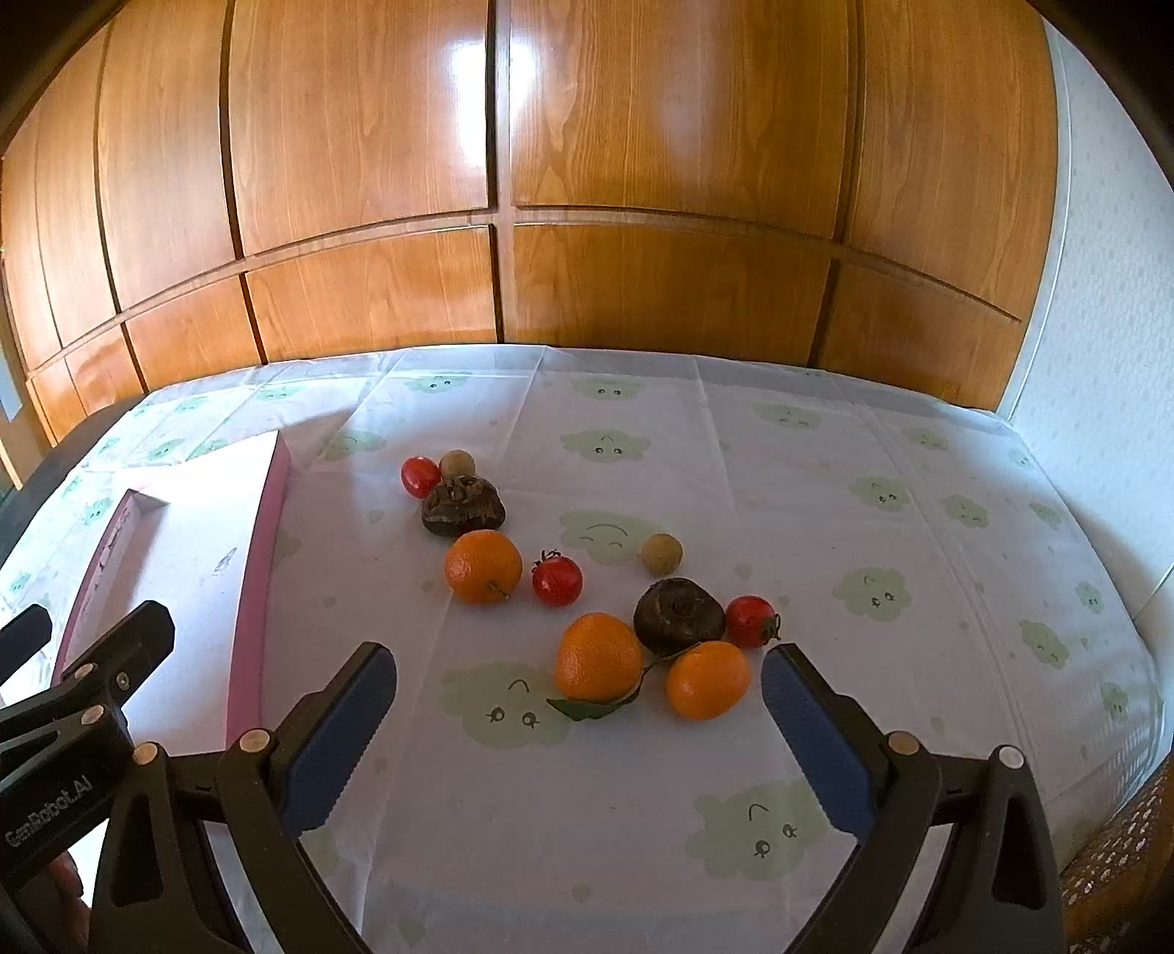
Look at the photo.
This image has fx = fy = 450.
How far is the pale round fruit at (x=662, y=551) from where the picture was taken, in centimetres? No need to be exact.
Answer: Its depth is about 25 cm.
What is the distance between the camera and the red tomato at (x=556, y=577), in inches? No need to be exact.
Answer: The depth is 9 in.
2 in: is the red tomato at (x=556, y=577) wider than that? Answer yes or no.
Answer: no
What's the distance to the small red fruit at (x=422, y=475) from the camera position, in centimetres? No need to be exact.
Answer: Estimated at 29 cm.
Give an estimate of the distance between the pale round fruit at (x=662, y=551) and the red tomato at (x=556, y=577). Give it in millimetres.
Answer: I'd say 62 mm.
